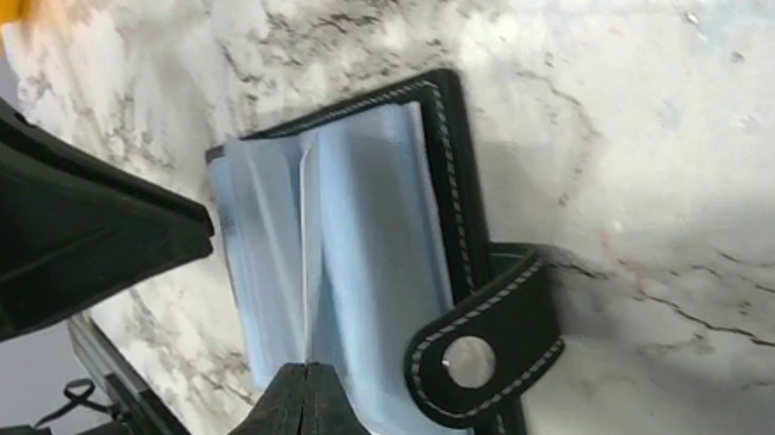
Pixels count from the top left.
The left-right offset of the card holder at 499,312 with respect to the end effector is 4 centimetres to the right.
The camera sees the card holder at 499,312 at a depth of 14 centimetres.
